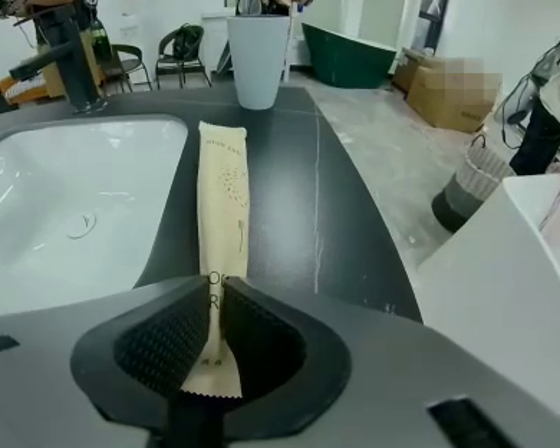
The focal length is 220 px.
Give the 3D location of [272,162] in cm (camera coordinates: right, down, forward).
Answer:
(-0.7, -6.3, 22.2)

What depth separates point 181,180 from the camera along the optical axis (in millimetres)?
188

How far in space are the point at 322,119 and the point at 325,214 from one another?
168 millimetres

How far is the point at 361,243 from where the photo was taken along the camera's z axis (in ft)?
0.594

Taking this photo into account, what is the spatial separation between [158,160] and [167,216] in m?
0.142

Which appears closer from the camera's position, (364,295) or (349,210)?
(364,295)

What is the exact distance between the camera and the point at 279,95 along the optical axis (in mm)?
319

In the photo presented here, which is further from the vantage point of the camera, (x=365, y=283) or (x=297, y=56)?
(x=297, y=56)

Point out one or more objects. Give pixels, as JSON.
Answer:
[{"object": "long cream paper packet", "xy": [221, 190]}]

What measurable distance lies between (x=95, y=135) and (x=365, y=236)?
384 mm

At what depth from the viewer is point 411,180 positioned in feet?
4.893

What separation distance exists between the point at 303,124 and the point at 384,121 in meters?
2.113

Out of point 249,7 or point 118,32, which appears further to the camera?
point 118,32

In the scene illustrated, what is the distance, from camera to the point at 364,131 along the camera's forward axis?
178.1 centimetres

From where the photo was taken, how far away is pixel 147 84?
202.7 centimetres

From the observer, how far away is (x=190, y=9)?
162.7cm

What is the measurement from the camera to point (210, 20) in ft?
4.920

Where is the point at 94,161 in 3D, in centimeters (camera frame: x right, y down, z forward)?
(-27.3, -8.1, 23.7)
